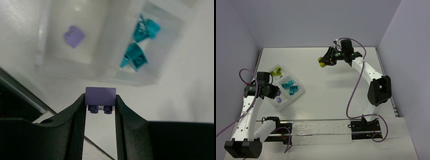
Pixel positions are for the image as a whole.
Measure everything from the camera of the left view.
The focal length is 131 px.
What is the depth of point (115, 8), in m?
0.225
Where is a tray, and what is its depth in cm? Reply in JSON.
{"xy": [103, 36], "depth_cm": 25.9}
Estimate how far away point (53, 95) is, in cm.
31.2
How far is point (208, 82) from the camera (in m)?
0.499
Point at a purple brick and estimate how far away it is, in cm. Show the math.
Location: (100, 95)
Opposite edges: (99, 109), (100, 87)
Size in pixels = √((100 − 99)² + (109 − 87)²) = 22 px
Real size ≈ 2.5 cm
Depth = focal length × real size ÷ size in pixels = 131 × 2.5 ÷ 22 = 14.9 cm
